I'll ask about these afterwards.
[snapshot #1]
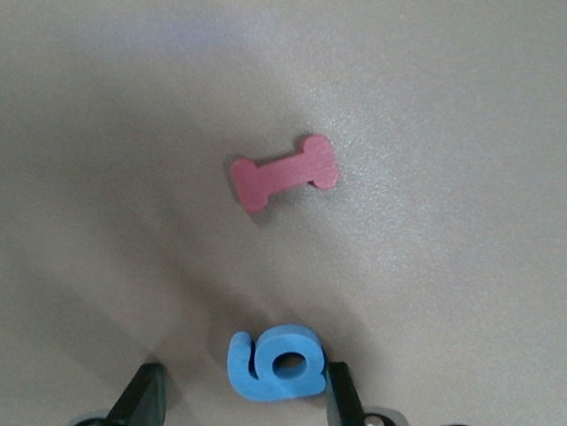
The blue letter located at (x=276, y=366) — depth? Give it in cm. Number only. 14.6
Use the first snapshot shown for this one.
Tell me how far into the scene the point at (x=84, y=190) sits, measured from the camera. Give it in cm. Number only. 13.8
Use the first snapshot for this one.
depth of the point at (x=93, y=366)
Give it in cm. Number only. 14.5
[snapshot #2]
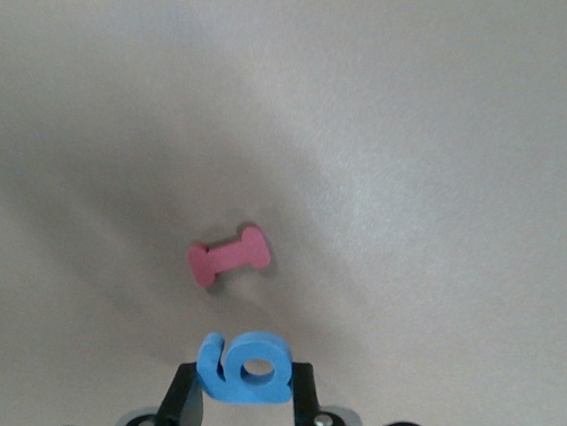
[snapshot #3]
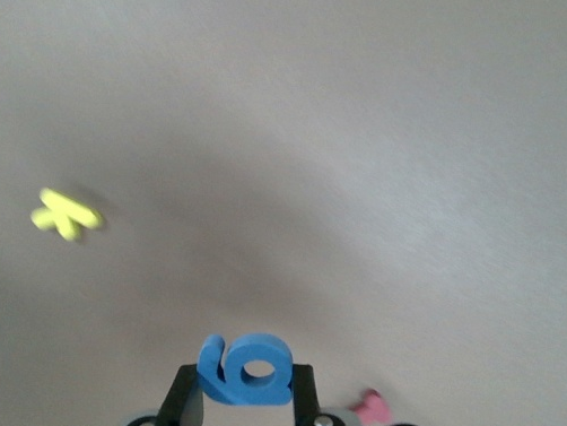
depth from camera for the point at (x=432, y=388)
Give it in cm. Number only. 23.9
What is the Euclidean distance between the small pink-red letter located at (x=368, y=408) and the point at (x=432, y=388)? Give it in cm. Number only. 3.7
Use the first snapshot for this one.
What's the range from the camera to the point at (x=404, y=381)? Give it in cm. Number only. 15.4
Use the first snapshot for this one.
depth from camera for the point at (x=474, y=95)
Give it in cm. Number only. 14.3
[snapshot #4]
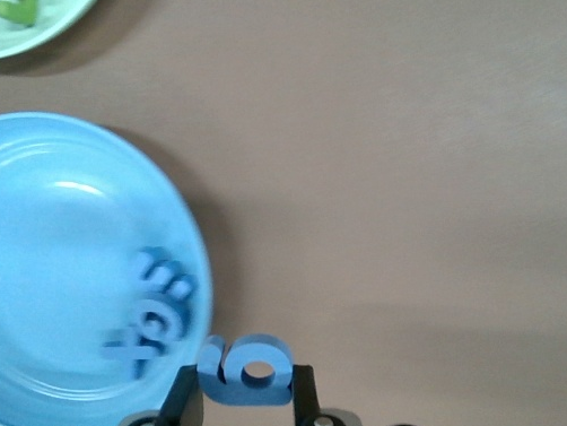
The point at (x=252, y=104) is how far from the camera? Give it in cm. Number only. 25.0
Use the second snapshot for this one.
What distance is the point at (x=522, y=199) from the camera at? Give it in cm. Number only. 17.9
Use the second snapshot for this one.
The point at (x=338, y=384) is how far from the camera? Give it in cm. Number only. 18.2
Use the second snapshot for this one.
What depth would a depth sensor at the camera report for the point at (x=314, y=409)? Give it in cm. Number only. 12.3
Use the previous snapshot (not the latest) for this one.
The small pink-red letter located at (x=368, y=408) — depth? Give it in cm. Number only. 23.7
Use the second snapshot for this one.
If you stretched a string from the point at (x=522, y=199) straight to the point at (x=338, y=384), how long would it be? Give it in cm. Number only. 10.8
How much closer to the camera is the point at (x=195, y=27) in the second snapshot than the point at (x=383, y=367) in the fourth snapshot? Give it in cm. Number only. 9.2
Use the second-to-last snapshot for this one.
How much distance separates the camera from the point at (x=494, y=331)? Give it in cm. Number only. 23.5
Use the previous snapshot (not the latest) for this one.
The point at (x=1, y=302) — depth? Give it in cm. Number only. 25.5
